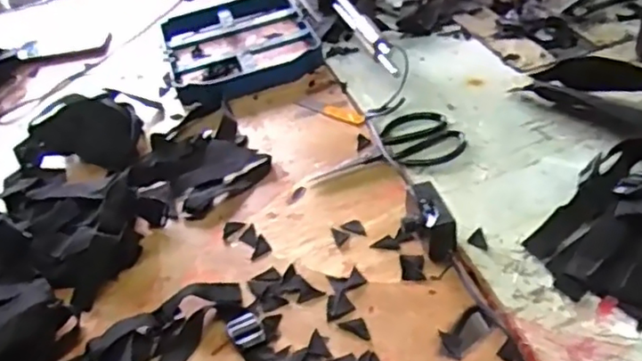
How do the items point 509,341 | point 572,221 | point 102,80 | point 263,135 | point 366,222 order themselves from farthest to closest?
point 102,80
point 263,135
point 366,222
point 572,221
point 509,341

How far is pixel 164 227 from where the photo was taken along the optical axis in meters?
0.719

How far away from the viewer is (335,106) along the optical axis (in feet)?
2.757

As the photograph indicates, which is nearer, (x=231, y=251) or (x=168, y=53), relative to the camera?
(x=231, y=251)

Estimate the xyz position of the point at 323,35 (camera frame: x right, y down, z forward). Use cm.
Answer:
(0.4, -21.7, 95.1)

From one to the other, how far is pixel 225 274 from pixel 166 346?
0.317ft

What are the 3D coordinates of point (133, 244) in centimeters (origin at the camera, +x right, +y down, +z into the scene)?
(-20.3, 7.0, 67.9)

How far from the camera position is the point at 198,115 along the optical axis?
2.799 ft

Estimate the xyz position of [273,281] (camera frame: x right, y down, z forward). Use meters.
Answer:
(-0.047, 0.101, 0.625)

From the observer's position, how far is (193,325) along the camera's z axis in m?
0.596

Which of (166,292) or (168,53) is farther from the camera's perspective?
(168,53)

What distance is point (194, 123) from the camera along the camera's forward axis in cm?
84.3

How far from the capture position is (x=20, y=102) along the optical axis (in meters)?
1.025

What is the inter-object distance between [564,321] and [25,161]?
70.0cm

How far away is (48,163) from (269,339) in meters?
0.467

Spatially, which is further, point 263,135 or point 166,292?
point 263,135

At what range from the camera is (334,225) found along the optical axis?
671 mm

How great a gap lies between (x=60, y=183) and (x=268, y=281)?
0.328 m

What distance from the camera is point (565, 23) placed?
0.900 m

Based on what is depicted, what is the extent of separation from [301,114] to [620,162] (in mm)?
394

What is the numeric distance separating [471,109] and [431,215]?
23.5 centimetres

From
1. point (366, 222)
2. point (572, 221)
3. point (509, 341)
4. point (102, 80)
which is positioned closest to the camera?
point (509, 341)

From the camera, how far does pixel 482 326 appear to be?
21.51 inches
